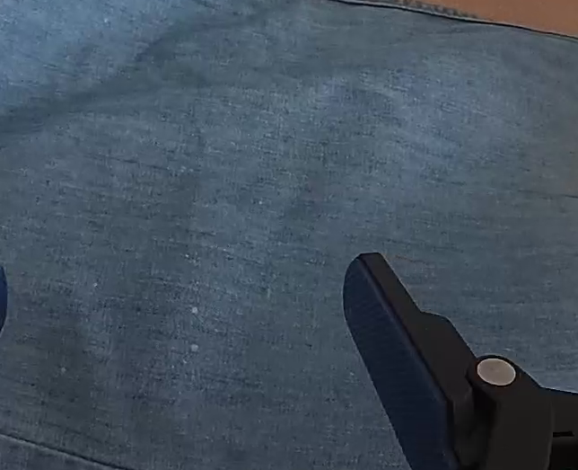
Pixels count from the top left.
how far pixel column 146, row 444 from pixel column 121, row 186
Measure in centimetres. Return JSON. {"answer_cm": 8.4}
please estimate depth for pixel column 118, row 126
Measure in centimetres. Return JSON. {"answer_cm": 18.2}
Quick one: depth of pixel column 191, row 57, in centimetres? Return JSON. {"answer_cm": 20.7}
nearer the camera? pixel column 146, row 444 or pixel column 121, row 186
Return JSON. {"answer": "pixel column 146, row 444"}
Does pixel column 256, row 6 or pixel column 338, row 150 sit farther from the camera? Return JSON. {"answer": "pixel column 256, row 6"}
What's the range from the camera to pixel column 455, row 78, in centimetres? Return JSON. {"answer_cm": 22.1}
